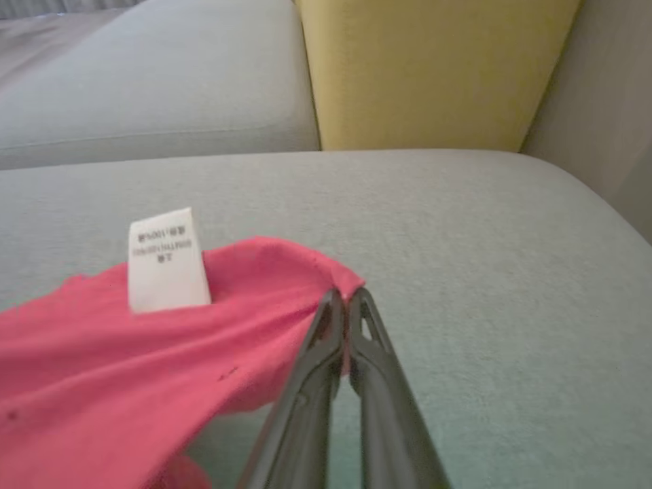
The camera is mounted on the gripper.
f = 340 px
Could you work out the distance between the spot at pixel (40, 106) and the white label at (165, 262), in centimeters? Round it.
Somewhere around 61 cm.
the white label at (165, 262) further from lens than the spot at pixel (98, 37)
no
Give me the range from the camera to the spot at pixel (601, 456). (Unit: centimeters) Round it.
About 15 cm.
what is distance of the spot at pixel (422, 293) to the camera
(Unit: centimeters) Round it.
The spot at pixel (422, 293) sits about 22 cm away.
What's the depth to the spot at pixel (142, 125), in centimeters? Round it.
About 51 cm.
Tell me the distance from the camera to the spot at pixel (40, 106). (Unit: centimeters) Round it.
Looks like 54 cm.
